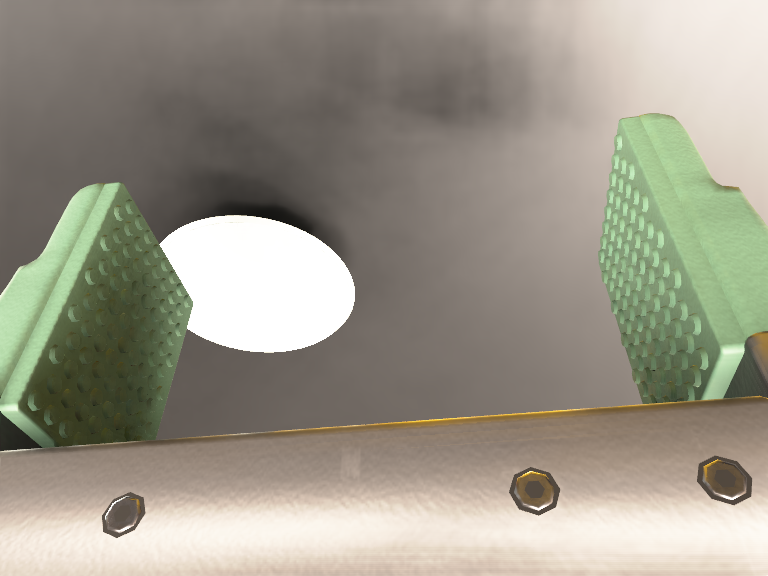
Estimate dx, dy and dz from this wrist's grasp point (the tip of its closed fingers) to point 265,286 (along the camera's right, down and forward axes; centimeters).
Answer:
(-3.3, 1.3, 5.1)

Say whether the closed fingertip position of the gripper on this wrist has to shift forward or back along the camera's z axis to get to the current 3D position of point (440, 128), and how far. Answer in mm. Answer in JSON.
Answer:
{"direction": "forward", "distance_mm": 30}

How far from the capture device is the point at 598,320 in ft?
0.717

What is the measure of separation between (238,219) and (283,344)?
55 millimetres

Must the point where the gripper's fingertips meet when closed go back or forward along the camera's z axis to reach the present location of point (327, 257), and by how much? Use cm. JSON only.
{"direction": "forward", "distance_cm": 4.1}

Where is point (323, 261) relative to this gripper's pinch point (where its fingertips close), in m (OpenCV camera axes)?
(-0.015, 0.006, 0.043)

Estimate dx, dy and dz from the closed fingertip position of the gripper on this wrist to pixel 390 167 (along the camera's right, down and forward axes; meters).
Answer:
(0.004, -0.019, 0.039)

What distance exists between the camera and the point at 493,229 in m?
0.187

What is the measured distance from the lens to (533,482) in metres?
0.061

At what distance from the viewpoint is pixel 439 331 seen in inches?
8.83

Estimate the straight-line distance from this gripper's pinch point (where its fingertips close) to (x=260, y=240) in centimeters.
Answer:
4.9

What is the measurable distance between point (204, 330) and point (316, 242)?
0.182 feet

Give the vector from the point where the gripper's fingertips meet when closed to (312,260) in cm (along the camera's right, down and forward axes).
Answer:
(-1.8, 0.6, 4.2)

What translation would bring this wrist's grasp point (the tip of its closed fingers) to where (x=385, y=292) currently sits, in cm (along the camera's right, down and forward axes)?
(0.2, 1.5, 7.8)

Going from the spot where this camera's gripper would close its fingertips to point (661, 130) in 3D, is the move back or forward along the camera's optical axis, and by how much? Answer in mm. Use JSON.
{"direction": "back", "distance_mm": 25}

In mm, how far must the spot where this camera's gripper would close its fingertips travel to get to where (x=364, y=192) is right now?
48

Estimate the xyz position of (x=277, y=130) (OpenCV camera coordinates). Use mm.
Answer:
(-28, -41, 161)

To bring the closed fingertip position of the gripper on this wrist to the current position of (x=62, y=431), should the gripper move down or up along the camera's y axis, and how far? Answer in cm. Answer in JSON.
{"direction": "down", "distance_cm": 3.6}

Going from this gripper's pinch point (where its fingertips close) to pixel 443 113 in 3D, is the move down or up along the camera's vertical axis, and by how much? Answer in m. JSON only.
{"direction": "up", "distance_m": 0.031}

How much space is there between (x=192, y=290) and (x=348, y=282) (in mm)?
47
